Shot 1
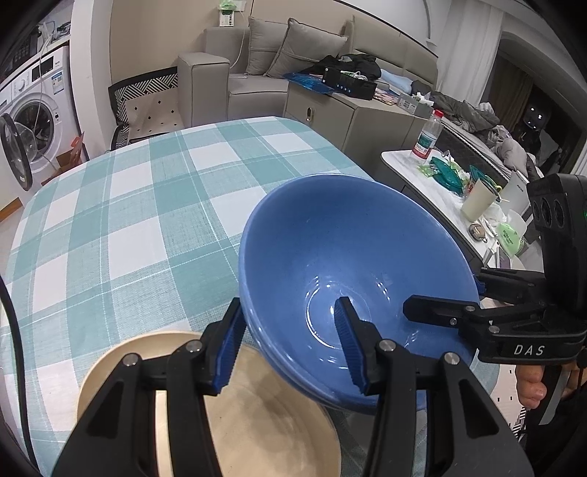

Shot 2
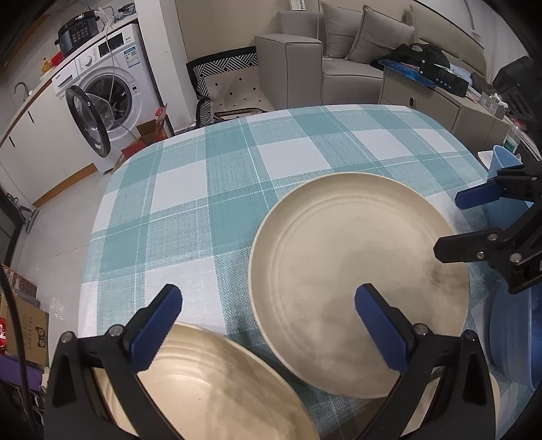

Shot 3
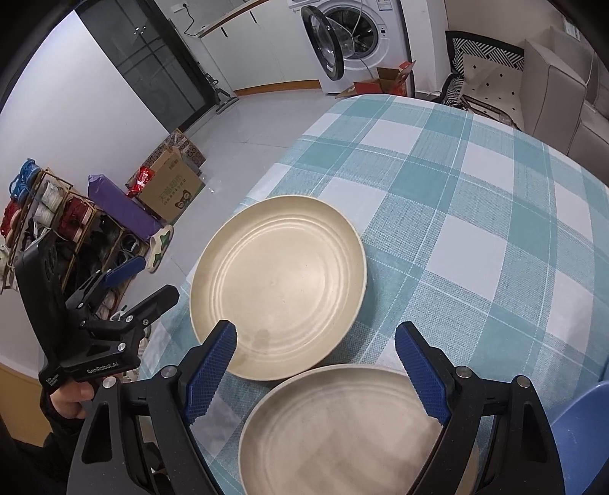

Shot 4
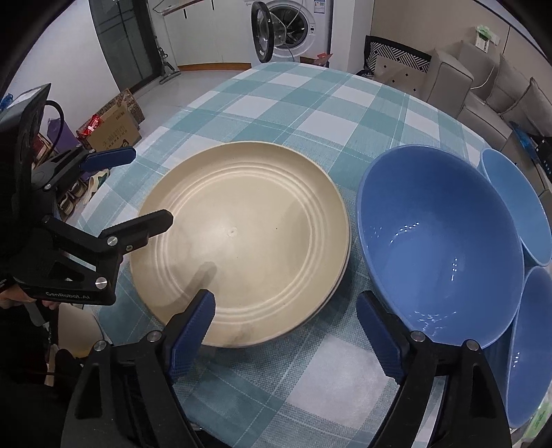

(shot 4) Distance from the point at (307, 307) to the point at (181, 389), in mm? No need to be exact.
Around 145 mm.
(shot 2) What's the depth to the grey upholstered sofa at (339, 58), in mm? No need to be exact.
About 1023 mm from the camera.
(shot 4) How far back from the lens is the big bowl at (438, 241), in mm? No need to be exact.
Depth: 177 mm.
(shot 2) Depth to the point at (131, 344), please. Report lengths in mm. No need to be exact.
It's 55 mm away.
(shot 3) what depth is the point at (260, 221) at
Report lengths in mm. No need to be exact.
About 276 mm from the camera.
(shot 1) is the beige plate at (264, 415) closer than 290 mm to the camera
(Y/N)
Y
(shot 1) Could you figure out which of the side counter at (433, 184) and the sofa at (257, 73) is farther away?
The sofa, by depth.
